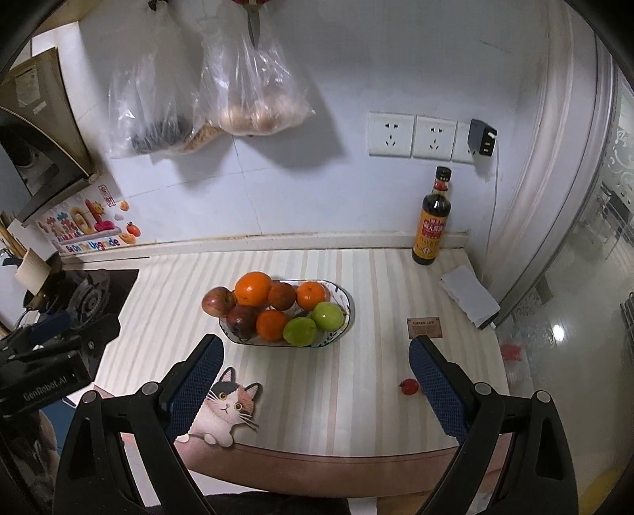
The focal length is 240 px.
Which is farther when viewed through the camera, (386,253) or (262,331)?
(386,253)

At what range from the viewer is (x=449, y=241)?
0.574 m

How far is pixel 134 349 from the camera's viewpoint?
1.554ft

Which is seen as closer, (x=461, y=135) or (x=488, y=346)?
(x=461, y=135)

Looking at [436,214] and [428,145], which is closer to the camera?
[428,145]

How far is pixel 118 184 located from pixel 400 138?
0.714 m

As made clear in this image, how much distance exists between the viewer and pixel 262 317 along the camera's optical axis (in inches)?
17.72

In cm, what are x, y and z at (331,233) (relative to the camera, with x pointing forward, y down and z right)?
(60.4, -8.9, 4.2)

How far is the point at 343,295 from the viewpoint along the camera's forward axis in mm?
498

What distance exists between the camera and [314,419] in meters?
0.367

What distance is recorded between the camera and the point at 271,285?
0.493 meters

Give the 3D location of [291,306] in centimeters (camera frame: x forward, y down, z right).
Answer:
(47.3, 7.2, -4.7)

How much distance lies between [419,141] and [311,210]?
0.943ft

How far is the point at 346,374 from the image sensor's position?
417 millimetres

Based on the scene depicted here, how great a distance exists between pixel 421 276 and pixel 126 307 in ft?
2.672

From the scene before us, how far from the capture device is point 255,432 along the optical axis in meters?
0.356

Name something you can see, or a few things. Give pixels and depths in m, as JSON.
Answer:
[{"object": "dark sauce bottle", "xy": [432, 222], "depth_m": 0.465}, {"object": "big orange", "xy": [254, 288], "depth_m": 0.474}, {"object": "bowl", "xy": [347, 317], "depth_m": 0.464}, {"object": "small red fruit", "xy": [408, 386], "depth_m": 0.366}, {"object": "red apple", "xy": [218, 301], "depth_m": 0.447}]

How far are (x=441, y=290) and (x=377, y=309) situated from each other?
0.165 metres
